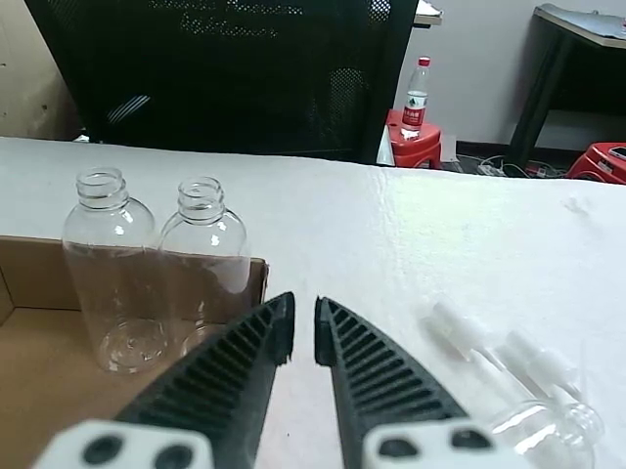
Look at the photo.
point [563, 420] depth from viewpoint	0.28 meters
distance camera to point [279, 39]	0.58 meters
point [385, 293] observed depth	0.37 meters
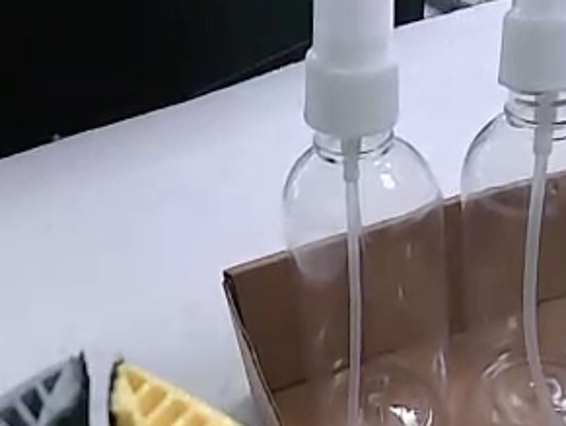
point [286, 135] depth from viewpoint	0.43 meters
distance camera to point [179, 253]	0.37 meters
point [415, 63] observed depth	0.49 meters
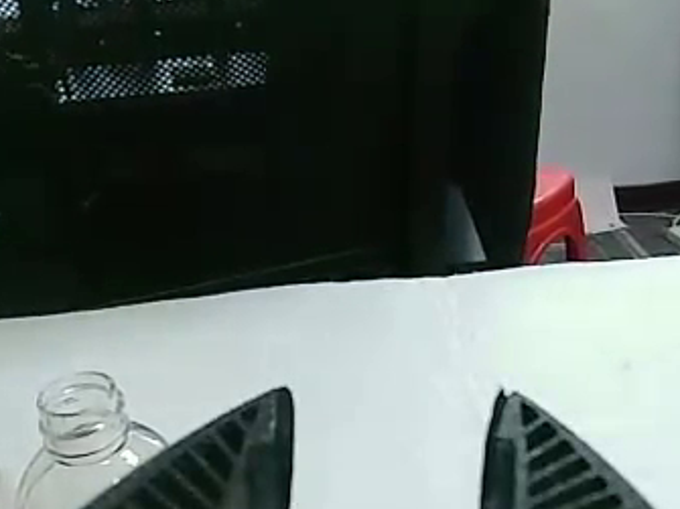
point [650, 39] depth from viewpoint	2.06 meters
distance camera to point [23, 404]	0.45 meters
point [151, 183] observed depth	0.63 meters
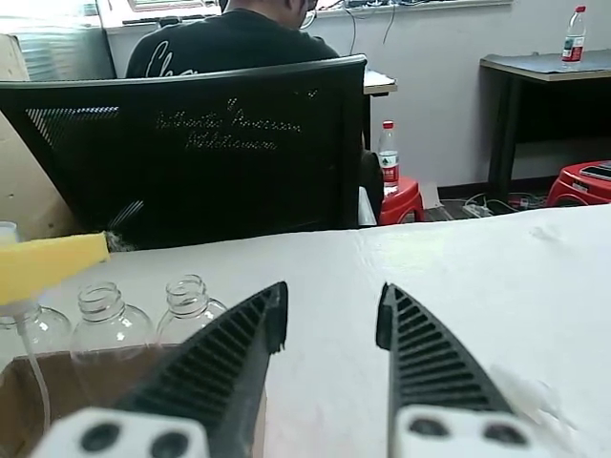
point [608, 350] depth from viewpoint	0.33 meters
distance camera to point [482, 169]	2.11 meters
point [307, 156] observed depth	0.59 meters
